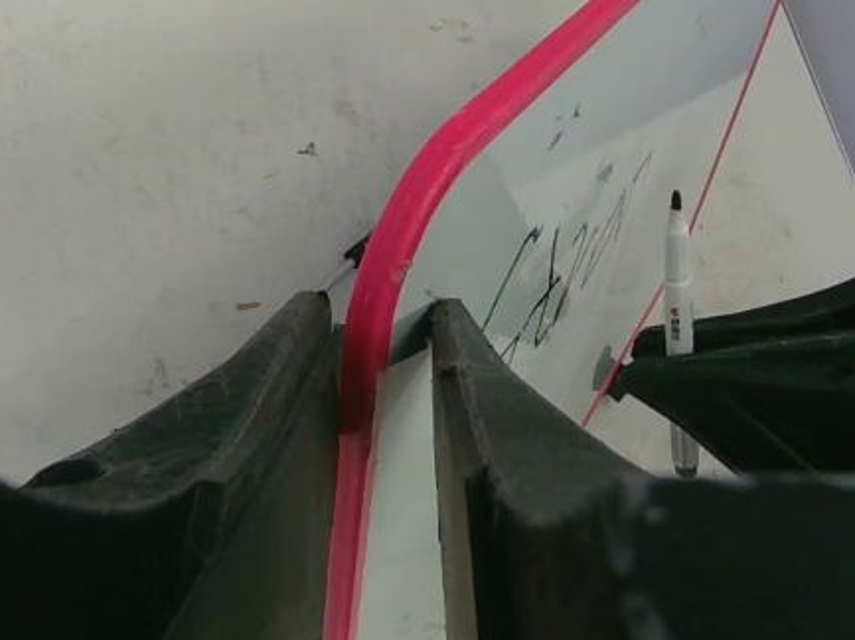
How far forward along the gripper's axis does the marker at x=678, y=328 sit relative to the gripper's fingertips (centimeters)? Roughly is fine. Still 9 cm.
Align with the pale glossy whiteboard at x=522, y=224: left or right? Right, as far as I can tell.
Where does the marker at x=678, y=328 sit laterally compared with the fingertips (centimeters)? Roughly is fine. 11 cm to the right.
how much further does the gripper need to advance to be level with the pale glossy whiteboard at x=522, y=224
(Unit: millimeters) Roughly 26 mm ahead of the tips.
